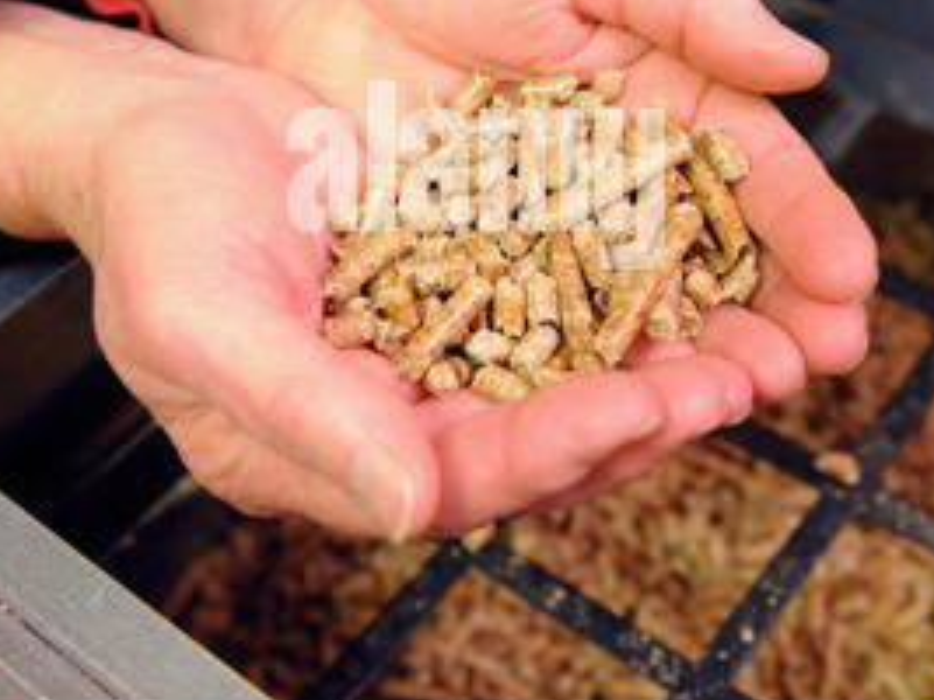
Work out how long the pile of wood pellets is.
=> 10.5 centimetres.
How far back from the lens is the grate square opening at column 893, row 635?
=> 52.6 centimetres.
Estimate how far the grate square opening at column 893, row 635 lies from the pile of wood pellets at column 540, row 239 in the physical scene.
=> 17.0 centimetres.
distance from camera to the pile of wood pellets?
=> 45.5 centimetres.
